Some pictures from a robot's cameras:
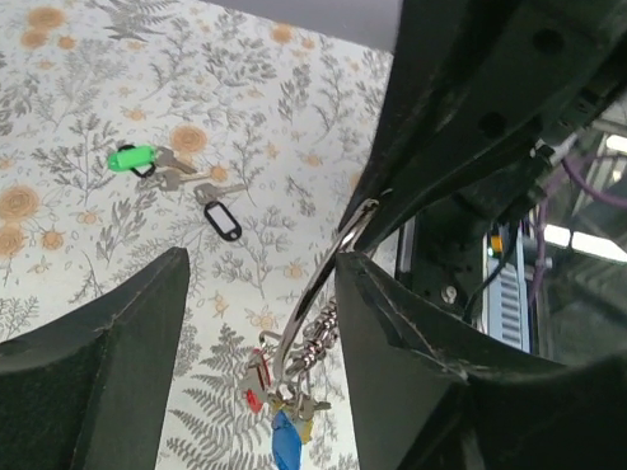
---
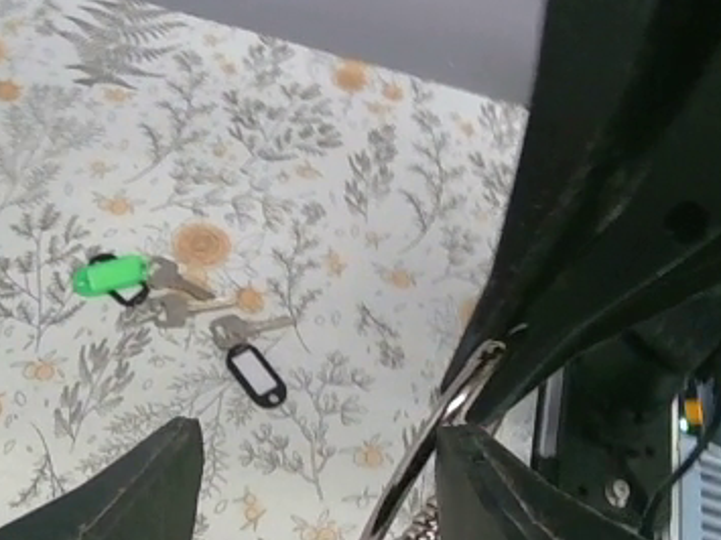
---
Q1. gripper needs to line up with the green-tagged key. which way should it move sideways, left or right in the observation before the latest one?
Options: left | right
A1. left

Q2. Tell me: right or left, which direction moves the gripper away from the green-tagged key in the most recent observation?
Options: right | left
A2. right

